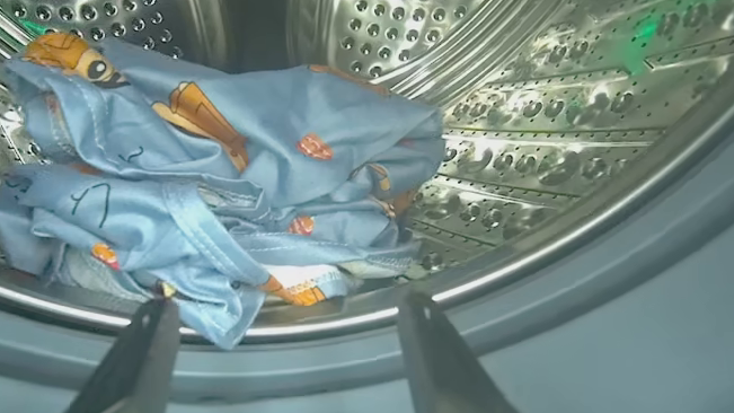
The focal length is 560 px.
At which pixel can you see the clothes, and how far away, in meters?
(215, 167), 0.203 meters

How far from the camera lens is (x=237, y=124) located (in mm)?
211

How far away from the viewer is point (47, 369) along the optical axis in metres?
0.153

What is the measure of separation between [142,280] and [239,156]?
6.1 centimetres

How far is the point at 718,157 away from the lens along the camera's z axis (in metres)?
0.168

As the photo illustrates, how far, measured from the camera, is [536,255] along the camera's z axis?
19.8cm

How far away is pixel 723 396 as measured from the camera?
145 millimetres

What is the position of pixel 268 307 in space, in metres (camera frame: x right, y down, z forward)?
(-0.037, 0.038, 0.206)

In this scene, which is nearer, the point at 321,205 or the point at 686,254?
the point at 686,254

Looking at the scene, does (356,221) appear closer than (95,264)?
No

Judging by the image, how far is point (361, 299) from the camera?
21.8 cm

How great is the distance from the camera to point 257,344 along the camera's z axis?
19.7 cm

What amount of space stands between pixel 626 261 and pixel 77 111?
7.35 inches

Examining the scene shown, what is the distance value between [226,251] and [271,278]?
0.085 ft

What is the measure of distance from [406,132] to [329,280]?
0.246 feet

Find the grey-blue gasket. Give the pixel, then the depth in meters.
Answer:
(709, 302), 0.157 meters

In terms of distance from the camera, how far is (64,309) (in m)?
0.166

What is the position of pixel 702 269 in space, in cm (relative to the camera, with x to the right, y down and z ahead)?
(9.3, 1.7, 16.2)
